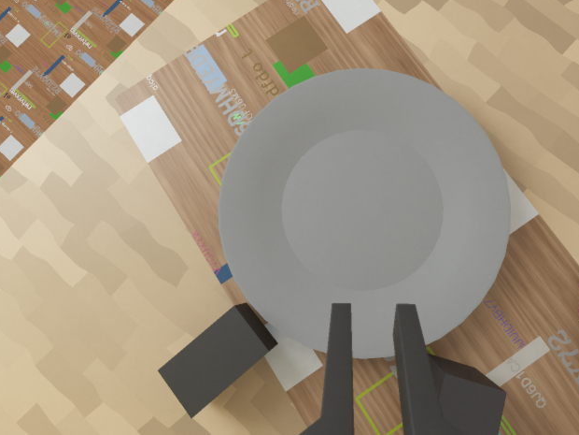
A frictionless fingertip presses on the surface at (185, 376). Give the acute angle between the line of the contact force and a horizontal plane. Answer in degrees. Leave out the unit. 90
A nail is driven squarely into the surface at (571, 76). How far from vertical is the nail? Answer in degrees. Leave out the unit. 0
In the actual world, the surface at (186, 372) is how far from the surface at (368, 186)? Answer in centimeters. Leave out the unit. 23
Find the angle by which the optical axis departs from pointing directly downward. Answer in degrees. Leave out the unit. 11
